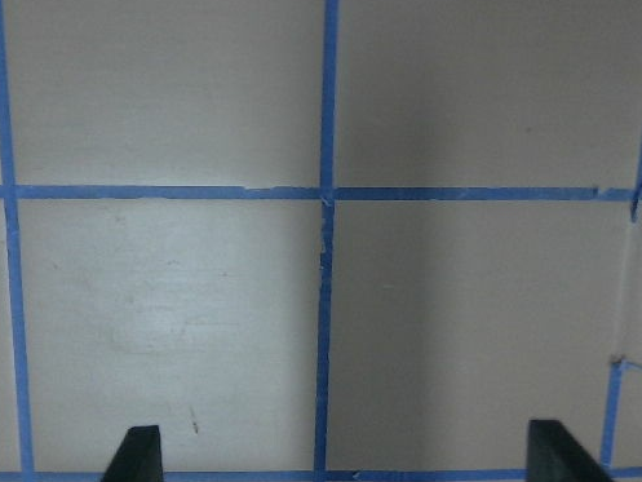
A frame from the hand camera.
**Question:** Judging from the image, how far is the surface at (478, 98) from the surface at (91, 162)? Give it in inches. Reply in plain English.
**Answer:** From the surface at (478, 98) to the surface at (91, 162) it is 11.5 inches.

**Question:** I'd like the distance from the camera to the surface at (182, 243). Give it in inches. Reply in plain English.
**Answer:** From where the picture was taken, the surface at (182, 243) is about 18.0 inches away.

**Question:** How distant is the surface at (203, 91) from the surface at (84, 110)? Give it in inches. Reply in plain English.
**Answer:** The estimated distance from the surface at (203, 91) to the surface at (84, 110) is 3.5 inches.

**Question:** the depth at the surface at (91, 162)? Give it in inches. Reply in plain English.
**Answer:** In camera coordinates, the surface at (91, 162) has a depth of 17.3 inches.

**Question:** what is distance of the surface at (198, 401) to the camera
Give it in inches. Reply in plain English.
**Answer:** The depth of the surface at (198, 401) is 19.2 inches.

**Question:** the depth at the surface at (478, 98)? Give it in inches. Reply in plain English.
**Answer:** Looking through the camera, the surface at (478, 98) is about 17.7 inches away.

